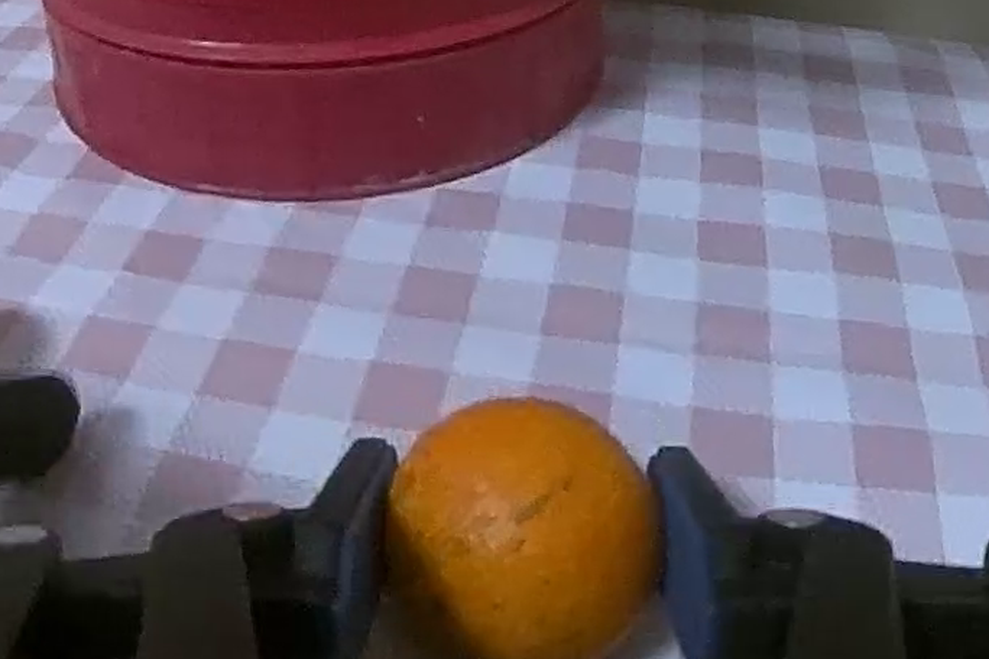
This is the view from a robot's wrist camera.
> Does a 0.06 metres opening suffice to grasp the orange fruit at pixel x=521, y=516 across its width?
Yes.
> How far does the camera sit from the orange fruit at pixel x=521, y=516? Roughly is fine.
About 12 centimetres.
